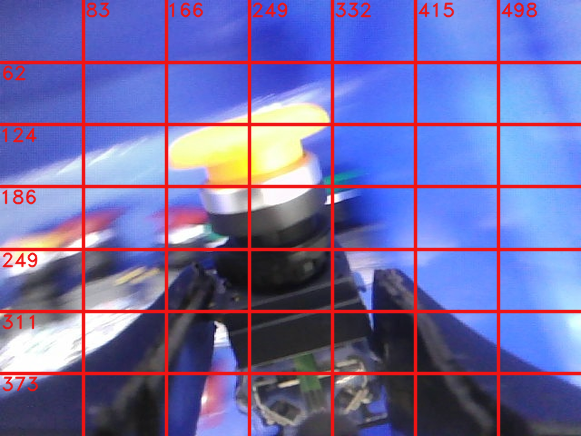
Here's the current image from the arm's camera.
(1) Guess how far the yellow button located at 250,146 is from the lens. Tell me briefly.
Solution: About 9.5 cm from the camera.
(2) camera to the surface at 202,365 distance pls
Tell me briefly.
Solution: Close to 10.3 cm.
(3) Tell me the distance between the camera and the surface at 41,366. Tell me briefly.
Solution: Somewhere near 25.5 cm.
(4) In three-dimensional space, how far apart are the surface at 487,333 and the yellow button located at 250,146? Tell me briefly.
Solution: About 17.5 cm, straight-line.
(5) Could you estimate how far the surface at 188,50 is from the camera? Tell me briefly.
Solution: Approximately 29.3 cm.
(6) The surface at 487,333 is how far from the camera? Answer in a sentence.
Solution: It's 21.5 cm away.
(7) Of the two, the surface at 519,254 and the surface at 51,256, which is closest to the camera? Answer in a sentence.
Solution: It looks like the surface at 519,254 is nearer.
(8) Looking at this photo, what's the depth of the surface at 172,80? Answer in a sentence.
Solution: The depth is 31.2 cm.
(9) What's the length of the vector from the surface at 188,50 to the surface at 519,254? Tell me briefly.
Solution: About 22.8 cm, straight-line.
